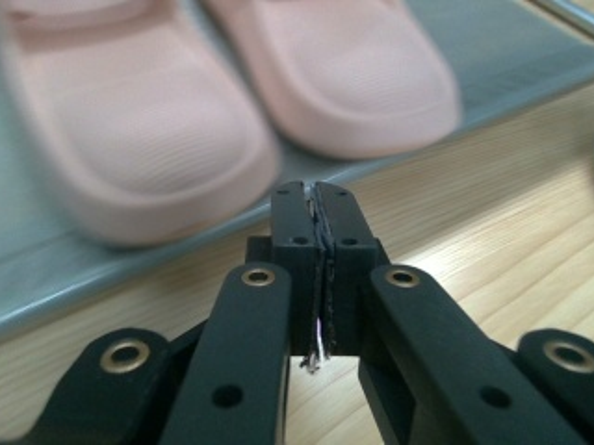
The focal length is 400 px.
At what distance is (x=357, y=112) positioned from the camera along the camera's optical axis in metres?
0.168

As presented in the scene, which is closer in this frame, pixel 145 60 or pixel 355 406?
pixel 355 406

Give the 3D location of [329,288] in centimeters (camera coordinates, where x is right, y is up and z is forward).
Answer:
(0.6, -1.3, 8.2)

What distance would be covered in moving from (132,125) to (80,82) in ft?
0.121

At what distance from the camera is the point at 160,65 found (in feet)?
0.575

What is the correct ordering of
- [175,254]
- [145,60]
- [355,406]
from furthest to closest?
[145,60] > [175,254] > [355,406]

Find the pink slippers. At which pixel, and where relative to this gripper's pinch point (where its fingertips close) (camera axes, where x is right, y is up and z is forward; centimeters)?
[232, 102], offset (-2.7, 4.5, 5.7)

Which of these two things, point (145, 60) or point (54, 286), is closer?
point (54, 286)

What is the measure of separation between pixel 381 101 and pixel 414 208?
0.050 meters

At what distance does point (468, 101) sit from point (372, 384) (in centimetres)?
20.0

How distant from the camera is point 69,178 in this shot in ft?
0.438

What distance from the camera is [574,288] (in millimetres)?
171

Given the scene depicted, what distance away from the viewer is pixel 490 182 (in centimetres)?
20.0

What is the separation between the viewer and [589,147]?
22.4 centimetres

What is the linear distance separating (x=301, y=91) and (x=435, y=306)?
132mm

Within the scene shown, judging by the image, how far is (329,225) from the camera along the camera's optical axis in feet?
0.288

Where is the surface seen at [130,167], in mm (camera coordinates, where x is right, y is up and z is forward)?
(-58, 19, 138)

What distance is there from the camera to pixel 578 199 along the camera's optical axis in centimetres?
20.1
